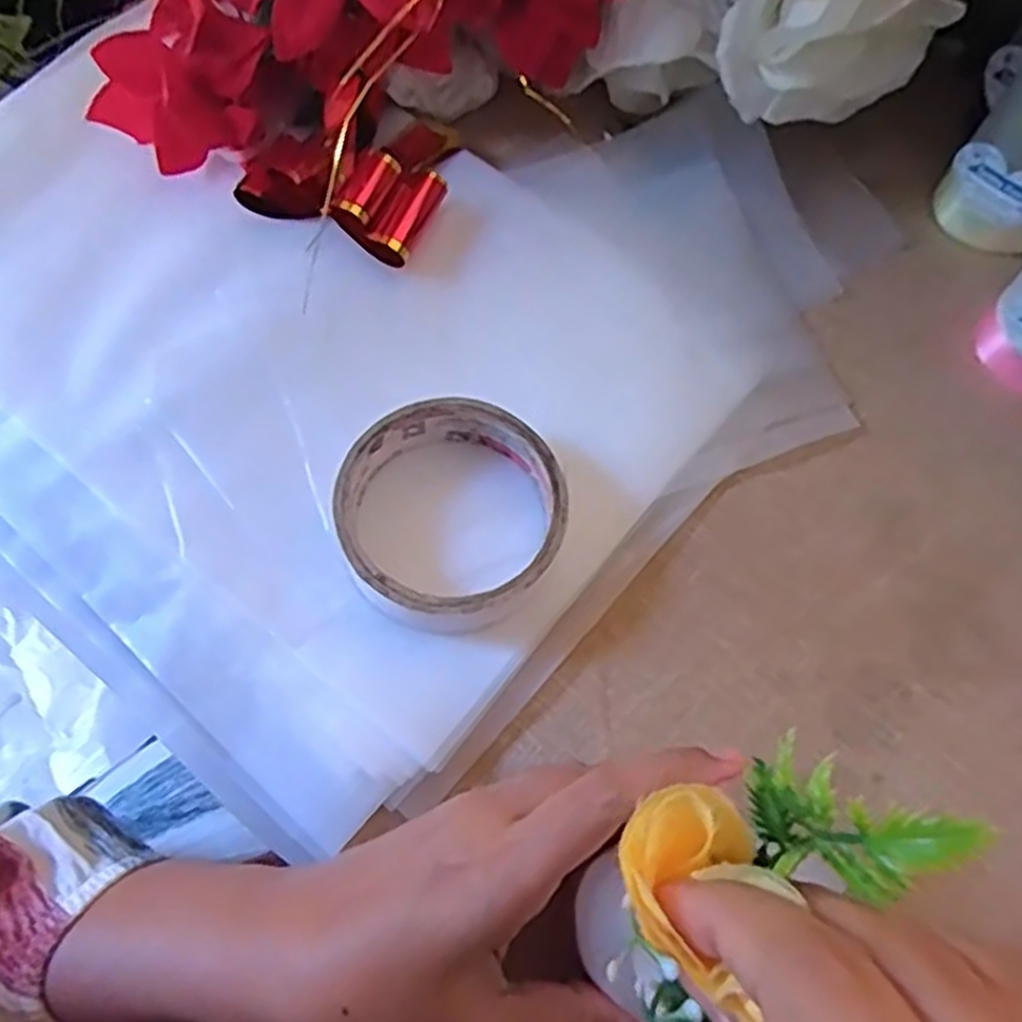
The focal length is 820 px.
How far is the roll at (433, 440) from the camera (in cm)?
31.1
